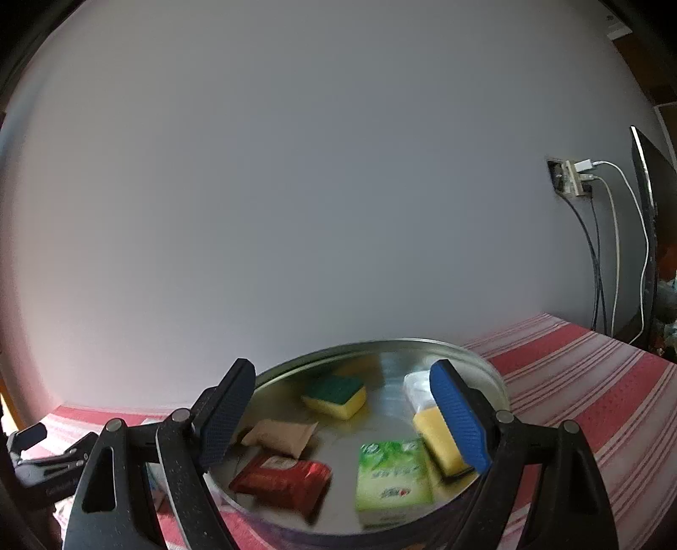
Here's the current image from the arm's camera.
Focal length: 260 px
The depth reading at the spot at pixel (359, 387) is 30.5 cm.
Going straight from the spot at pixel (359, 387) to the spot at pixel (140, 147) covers 52.7 cm.
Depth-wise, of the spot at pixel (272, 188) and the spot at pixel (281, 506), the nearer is the spot at pixel (281, 506).
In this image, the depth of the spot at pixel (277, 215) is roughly 36.4 cm.
